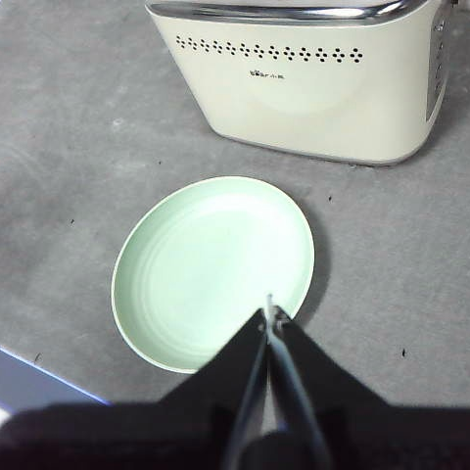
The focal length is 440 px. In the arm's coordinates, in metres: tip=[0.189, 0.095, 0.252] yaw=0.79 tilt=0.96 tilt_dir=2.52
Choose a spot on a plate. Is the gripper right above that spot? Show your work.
Plate: pixel (226, 242)
Spot straight below the gripper: (338, 441)
Error right in the picture ≈ -0.095 m
Error up in the picture ≈ 0.180 m
Picture right, in the arm's axes = (cos(yaw), sin(yaw)) = (cos(0.79), sin(0.79)) = (0.704, 0.710)
Picture up, in the arm's axes = (-sin(yaw), cos(yaw)) = (-0.710, 0.704)
Move = error right × picture right + error up × picture up = -0.095 × (0.704, 0.710) + 0.180 × (-0.710, 0.704) = (-0.195, 0.059) m
Target = tip + move = (0.189, 0.095) + (-0.195, 0.059) = (-0.006, 0.154) m
Length of the move = √((-0.195)² + 0.059²) = 0.204 m
Lined up (within 0.02 m)? 0.204 ≥ 0.02, so no
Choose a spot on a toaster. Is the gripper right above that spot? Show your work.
Toaster: pixel (342, 83)
Spot straight below the gripper: (338, 441)
Error right in the picture ≈ 0.033 m
Error up in the picture ≈ 0.238 m
Picture right, in the arm's axes = (cos(yaw), sin(yaw)) = (cos(0.79), sin(0.79)) = (0.704, 0.710)
Picture up, in the arm's axes = (-sin(yaw), cos(yaw)) = (-0.710, 0.704)
Move = error right × picture right + error up × picture up = 0.033 × (0.704, 0.710) + 0.238 × (-0.710, 0.704) = (-0.146, 0.191) m
Target = tip + move = (0.189, 0.095) + (-0.146, 0.191) = (0.043, 0.286) m
Length of the move = √((-0.146)² + 0.191²) = 0.240 m
Lined up (within 0.02 m)? 0.240 ≥ 0.02, so no
